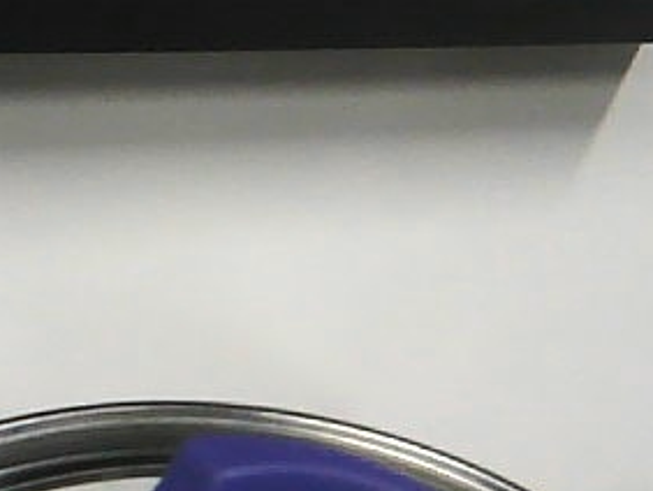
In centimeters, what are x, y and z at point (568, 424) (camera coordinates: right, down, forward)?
(11.1, 8.3, 53.2)

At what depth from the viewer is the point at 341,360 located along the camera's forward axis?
0.464m

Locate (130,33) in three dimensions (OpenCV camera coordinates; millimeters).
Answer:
(-53, -57, 310)

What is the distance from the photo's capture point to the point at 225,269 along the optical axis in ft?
1.399

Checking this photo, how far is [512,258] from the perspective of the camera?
0.485 metres

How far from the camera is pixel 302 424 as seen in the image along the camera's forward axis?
0.209 meters

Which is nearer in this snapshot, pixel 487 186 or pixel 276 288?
pixel 276 288

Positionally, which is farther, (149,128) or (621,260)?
(621,260)

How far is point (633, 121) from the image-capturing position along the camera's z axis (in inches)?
19.23

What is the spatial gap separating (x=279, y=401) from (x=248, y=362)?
0.024 metres

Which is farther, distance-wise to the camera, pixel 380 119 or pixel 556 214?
pixel 556 214

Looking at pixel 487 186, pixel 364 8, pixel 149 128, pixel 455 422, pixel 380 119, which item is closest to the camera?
pixel 364 8

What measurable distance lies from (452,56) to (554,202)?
0.085 m

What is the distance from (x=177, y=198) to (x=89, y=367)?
0.071 meters

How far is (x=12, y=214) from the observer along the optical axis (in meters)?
0.382

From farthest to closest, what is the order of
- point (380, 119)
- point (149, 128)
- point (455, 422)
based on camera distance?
point (455, 422) → point (380, 119) → point (149, 128)

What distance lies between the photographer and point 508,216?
0.477 metres

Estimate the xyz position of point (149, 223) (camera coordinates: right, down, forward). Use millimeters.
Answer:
(-63, -8, 406)

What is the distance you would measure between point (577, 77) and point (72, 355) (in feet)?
0.744

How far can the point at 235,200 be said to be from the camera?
419 millimetres

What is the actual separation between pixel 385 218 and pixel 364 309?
3.8cm

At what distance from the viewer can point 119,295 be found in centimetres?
41.0
